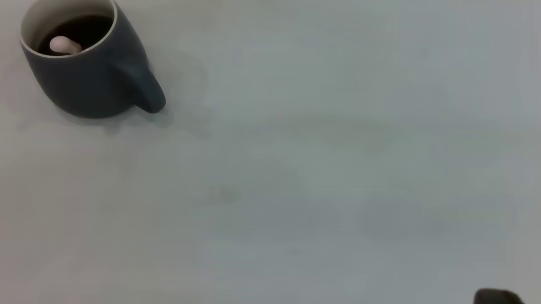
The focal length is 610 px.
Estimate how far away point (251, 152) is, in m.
0.550
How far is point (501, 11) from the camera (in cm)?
63.4
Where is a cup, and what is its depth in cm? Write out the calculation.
Location: (85, 81)
Edge pixels: (39, 84), (137, 35)
Apparent span = √((137 - 39)² + (84 - 35)²) = 110 px
True span ≈ 9.3 cm
Depth = focal length × true span / apparent span = 610 × 9.3 / 110 = 51.6 cm
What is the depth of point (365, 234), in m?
0.508
